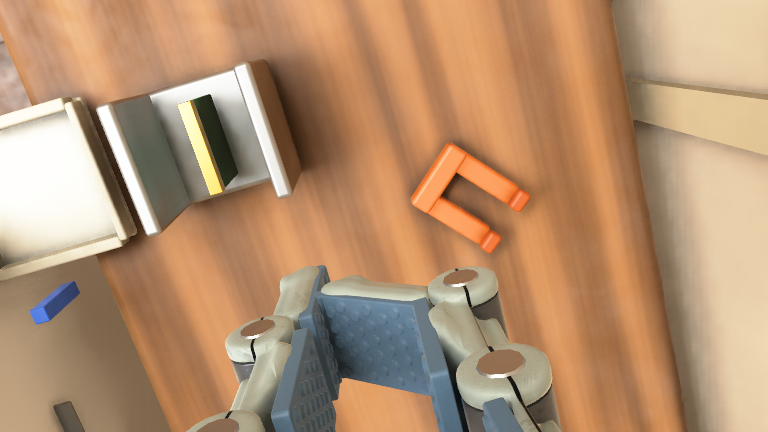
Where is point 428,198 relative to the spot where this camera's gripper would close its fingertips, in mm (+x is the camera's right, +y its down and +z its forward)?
(37, -41, 277)

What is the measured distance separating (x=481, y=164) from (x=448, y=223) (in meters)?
0.047

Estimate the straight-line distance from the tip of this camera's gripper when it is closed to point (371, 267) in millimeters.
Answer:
305

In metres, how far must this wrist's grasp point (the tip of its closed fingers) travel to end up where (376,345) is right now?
0.015

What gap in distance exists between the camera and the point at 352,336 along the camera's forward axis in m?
0.159

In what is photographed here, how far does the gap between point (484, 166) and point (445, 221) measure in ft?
0.154

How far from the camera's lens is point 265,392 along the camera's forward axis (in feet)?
0.405

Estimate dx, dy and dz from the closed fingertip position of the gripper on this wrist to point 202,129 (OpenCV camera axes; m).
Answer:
(-0.100, -0.079, 0.210)

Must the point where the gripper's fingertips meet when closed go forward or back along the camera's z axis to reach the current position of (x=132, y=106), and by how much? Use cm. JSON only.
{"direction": "forward", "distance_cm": 22.0}

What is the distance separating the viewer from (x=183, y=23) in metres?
0.423

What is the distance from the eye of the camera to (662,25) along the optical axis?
422 mm

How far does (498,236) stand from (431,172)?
65 millimetres

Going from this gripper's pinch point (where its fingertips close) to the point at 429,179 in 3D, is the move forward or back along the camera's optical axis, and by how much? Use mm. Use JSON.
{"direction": "forward", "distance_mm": 274}

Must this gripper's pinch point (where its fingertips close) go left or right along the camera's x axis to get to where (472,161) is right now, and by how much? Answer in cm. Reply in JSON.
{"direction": "right", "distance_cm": 6.7}

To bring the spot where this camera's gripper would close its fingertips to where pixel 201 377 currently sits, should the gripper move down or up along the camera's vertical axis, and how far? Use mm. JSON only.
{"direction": "down", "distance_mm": 94}

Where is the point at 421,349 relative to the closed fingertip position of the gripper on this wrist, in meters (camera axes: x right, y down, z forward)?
(0.014, -0.002, -0.040)

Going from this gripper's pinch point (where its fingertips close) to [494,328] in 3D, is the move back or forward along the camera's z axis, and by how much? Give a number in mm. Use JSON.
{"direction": "back", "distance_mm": 31}

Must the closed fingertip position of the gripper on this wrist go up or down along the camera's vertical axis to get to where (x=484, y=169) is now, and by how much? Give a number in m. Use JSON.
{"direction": "up", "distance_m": 0.061}

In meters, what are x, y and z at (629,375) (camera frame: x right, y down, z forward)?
(0.192, 0.125, 0.505)

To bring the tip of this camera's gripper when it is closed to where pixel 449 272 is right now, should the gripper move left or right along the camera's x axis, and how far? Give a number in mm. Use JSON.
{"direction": "right", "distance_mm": 22}
